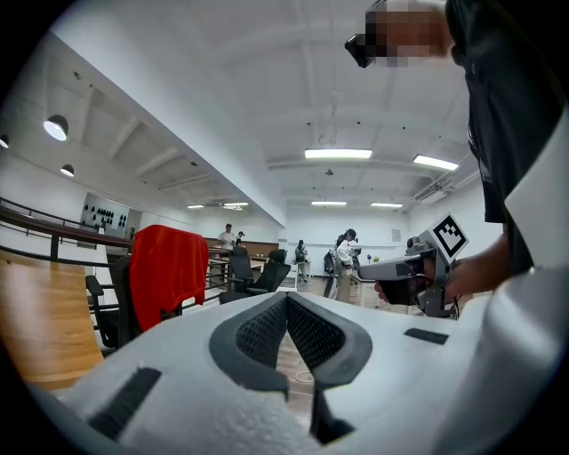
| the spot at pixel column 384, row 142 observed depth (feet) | 8 |
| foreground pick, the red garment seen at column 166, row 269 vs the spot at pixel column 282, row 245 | red garment seen at column 166, row 269 |
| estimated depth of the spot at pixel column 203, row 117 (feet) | 5 |
